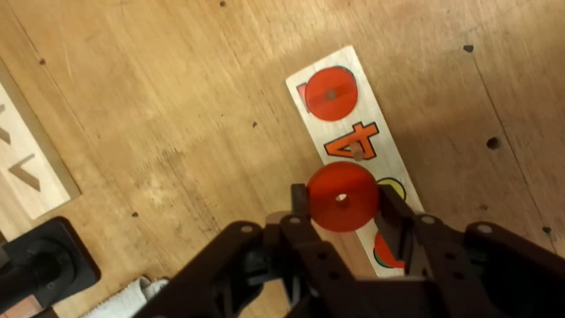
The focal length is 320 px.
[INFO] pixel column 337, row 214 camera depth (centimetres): 16.2
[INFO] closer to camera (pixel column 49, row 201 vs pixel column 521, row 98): pixel column 521, row 98
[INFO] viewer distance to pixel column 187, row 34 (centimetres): 25.5
